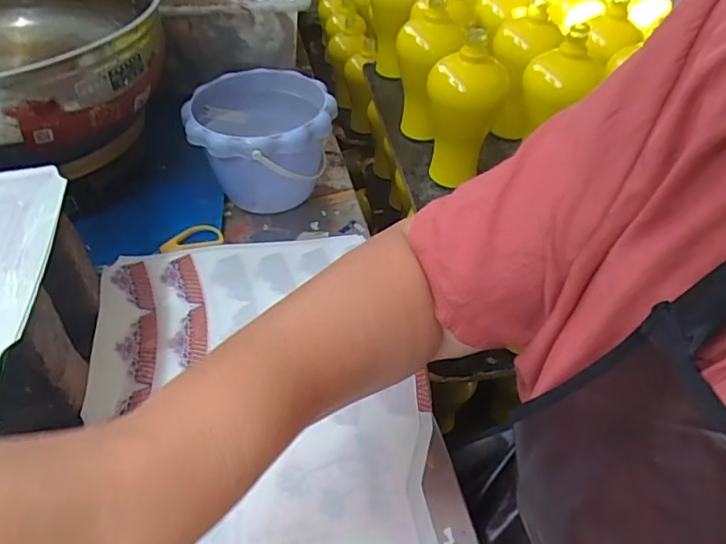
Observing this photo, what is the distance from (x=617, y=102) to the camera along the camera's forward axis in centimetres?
22.8

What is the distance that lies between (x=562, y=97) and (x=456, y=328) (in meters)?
0.510

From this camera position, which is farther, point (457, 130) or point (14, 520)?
point (457, 130)

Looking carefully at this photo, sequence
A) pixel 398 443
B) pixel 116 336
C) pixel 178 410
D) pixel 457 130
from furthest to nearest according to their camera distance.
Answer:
pixel 457 130
pixel 116 336
pixel 398 443
pixel 178 410

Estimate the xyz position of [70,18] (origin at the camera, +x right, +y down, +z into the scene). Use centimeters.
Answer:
(-35.0, -30.4, 64.2)

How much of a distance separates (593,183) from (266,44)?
2.035ft

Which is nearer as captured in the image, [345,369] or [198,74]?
[345,369]

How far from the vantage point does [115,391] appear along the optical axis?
440 millimetres

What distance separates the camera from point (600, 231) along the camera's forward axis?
0.239 meters

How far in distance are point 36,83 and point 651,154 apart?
1.675ft

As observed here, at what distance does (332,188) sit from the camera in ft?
2.131

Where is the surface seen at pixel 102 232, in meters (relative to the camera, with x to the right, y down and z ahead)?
(-0.281, -0.043, 0.577)

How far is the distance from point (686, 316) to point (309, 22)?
1.780 metres

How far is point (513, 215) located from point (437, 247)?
4.9cm

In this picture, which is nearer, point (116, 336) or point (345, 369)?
point (345, 369)

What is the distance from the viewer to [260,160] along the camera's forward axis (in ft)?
1.697

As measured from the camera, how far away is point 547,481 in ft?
0.871

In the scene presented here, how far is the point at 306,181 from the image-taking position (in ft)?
1.871

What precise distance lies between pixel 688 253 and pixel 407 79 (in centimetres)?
64.1

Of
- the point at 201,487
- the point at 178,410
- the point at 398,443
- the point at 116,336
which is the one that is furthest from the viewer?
the point at 116,336

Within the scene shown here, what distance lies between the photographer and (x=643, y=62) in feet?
0.728

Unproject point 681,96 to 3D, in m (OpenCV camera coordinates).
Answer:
(0.124, -0.068, 0.209)

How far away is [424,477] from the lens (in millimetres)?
402
